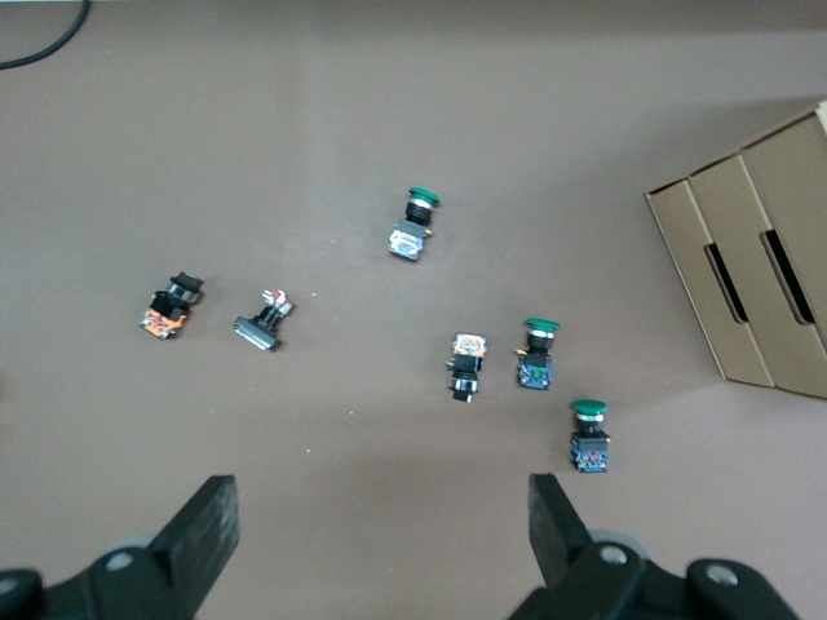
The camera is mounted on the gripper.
**Question:** What's the lateral misalignment of the cardboard box @ (742, 222) relative to the jaws (centimetres)? Format: JSON Count right as positive.
**Answer:** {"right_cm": 31.1}

**Question:** vertical offset, wrist-cam image, gripper line to the cardboard box @ (742, 222)
(in centimetres) Format: JSON Count up as positive.
**Answer:** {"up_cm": 10.7}

**Question:** how far till the fingertips are even with the cardboard box @ (742, 222)
(in centimetres) Format: JSON
**Answer:** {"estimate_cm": 30.0}

